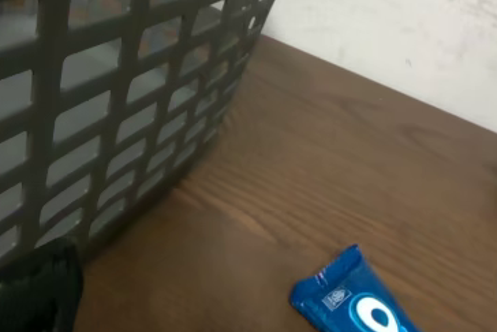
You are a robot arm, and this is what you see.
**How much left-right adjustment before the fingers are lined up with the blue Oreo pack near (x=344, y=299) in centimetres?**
3.5 right

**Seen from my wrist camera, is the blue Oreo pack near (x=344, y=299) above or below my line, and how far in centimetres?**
15.4 down

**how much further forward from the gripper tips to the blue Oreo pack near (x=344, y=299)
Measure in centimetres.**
12.2

